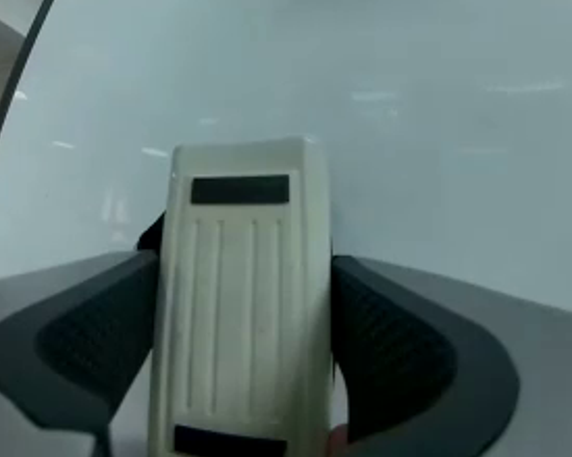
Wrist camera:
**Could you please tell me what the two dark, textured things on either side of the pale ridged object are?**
Gripper fingers

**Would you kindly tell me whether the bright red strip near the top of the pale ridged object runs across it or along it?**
The strip near the top is black rather than red, and it runs across the object.

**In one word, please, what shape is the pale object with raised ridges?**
Rectangular

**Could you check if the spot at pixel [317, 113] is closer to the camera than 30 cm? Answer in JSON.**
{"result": true}

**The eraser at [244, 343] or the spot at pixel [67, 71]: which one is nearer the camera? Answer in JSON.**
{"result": "eraser at [244, 343]"}

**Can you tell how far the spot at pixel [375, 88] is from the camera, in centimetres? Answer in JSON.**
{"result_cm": 14.8}

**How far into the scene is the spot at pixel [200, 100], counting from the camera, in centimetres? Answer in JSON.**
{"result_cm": 17.6}

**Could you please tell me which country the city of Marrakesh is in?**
Morocco

